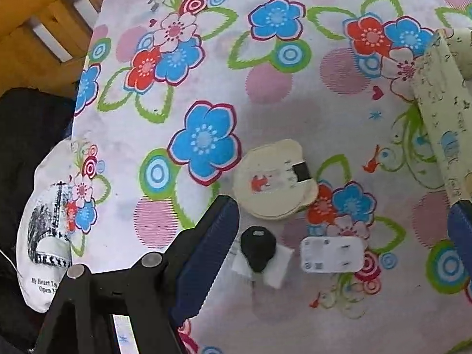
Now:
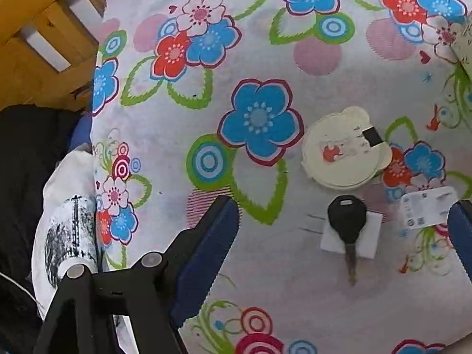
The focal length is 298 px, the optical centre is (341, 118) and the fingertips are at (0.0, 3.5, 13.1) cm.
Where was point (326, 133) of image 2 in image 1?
[258, 162]
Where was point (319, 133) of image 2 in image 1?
[253, 161]
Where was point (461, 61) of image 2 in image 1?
[416, 99]
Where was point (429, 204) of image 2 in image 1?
[329, 252]
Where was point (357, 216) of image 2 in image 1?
[266, 248]
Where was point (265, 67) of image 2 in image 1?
[219, 90]
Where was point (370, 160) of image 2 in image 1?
[295, 195]
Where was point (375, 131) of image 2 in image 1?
[305, 167]
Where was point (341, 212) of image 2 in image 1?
[252, 242]
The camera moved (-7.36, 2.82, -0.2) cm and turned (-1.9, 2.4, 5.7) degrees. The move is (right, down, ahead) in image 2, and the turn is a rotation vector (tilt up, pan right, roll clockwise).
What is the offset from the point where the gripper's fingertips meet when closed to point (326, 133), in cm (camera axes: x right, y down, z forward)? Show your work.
Same point in image 1: (258, 162)
Lens distortion: small
With the camera's turn undone = (258, 162) rotated by (1.9, -2.4, -5.7) degrees = (249, 161)
Shift in x = 249 - 326 = -77 px
Pixels from centre = 249 - 341 = -92 px
Depth = (focal length · move right - pixels from centre · move ahead) / shift = (298 · (-7.36) - (-92) · (-0.2)) / (-77) = (-2193.28 - 18.4) / (-77) = -2211.68 / (-77) = 28.7 cm
Right of the camera = (x - centre x) · depth / focal length = (326 - 341) · 28.7 / 298 = -1.4 cm
Down from the camera = (y - centre y) · depth / focal length = (133 - 118) · 28.7 / 298 = 1.4 cm
Offset = (right, down, depth) - fingertips = (-1.4, 1.4, 28.7) - (0.0, 3.5, 13.1) = (-1.4, -2.1, 15.6) cm
Would the fingertips close on that exact spot? no
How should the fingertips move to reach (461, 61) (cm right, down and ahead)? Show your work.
Same point in image 1: (416, 99)
Lens distortion: too large to triangulate
Depth ≈ 32.2 cm
Right of the camera ≈ 14.0 cm
Down from the camera ≈ -6.7 cm
Offset = (right, down, depth) - fingertips = (14.0, -6.7, 32.2) - (0.0, 3.5, 13.1) = (14.0, -10.2, 19.1) cm
Would the fingertips close on that exact spot? no
